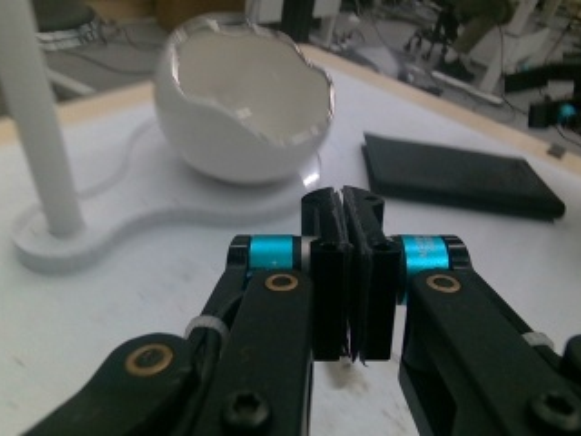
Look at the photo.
the white bowl grasp width = 12 cm.
